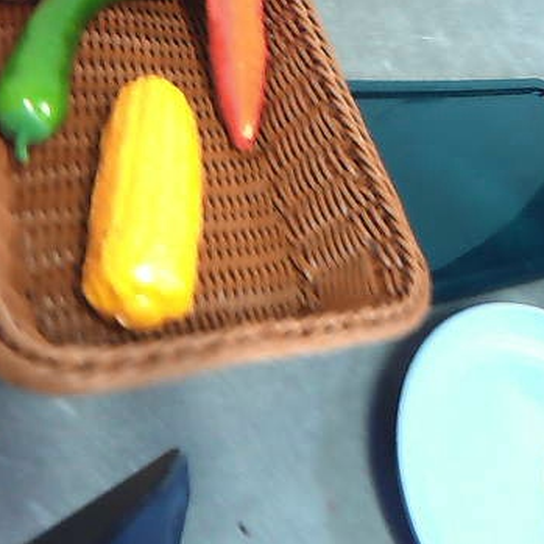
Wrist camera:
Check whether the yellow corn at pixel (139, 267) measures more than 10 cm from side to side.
no

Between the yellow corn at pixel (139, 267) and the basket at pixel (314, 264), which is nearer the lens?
the yellow corn

